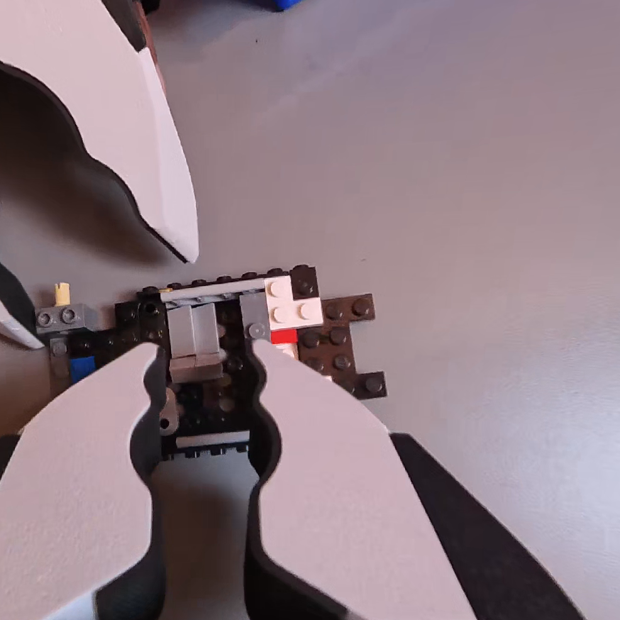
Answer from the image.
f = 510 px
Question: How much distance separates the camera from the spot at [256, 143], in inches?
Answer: 7.2

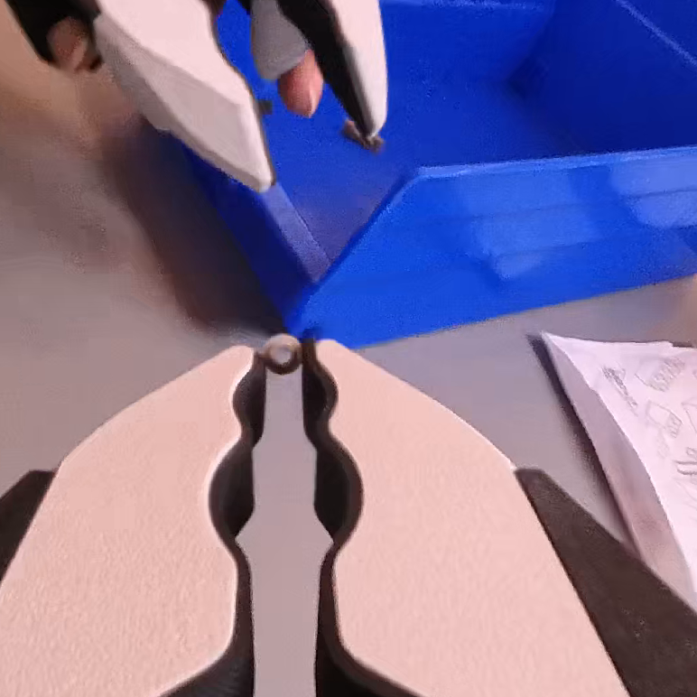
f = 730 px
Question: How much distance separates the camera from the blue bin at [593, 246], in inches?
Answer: 13.0

